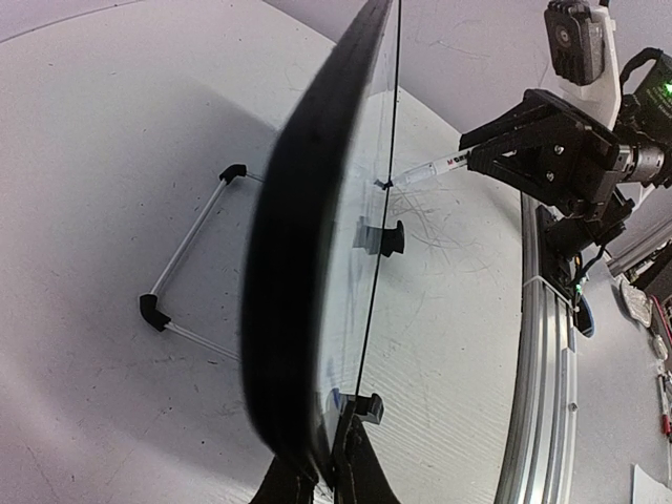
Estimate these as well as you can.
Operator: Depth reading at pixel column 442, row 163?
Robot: 8.6 inches, roughly.
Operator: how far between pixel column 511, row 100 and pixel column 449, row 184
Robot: About 10.4 inches.
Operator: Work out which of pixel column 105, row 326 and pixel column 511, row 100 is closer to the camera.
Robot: Closer: pixel column 105, row 326
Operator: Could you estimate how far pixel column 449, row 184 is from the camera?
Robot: Looks like 18.9 inches.
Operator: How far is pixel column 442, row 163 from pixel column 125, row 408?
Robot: Best guess: 9.7 inches.
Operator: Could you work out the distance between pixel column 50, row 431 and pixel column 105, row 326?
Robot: roughly 2.9 inches
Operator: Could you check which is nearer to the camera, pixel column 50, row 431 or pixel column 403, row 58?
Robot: The closer one is pixel column 50, row 431.
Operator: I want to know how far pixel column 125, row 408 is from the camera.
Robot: 6.6 inches from the camera.
